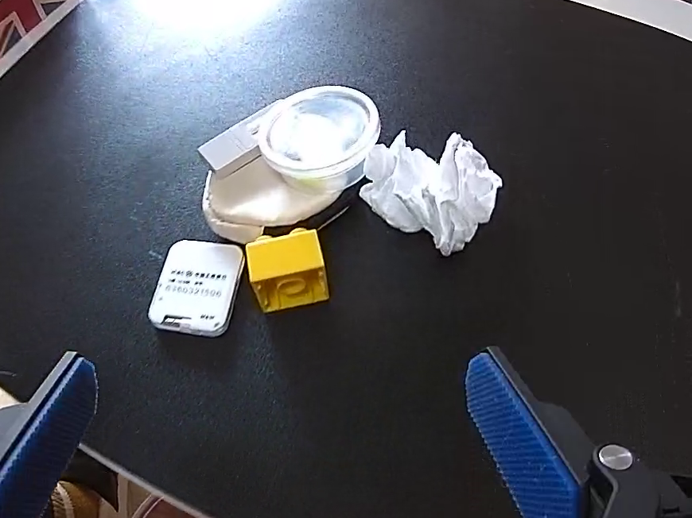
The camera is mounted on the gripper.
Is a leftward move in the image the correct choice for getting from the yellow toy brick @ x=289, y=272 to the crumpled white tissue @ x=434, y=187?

no

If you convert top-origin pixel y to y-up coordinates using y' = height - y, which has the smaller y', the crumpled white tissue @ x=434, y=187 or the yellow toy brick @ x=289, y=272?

the yellow toy brick

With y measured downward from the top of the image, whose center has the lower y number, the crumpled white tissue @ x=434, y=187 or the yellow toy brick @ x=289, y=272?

the crumpled white tissue

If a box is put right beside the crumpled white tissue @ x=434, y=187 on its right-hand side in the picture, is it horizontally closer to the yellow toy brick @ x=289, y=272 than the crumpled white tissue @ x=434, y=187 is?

no

